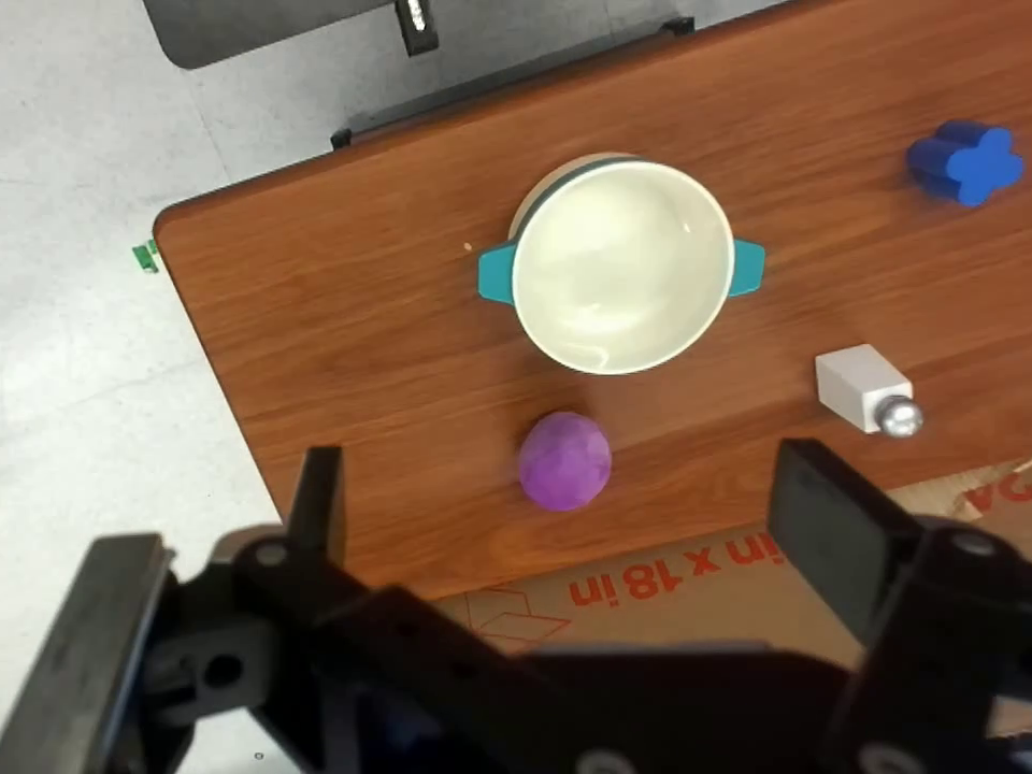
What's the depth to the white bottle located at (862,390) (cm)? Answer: about 47.1 cm
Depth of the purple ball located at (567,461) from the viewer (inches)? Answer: about 21.0 in
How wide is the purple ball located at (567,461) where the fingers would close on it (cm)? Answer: about 6.3 cm
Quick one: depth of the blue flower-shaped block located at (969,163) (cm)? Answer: about 44.2 cm
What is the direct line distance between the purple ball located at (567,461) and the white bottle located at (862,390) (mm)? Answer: about 182 mm
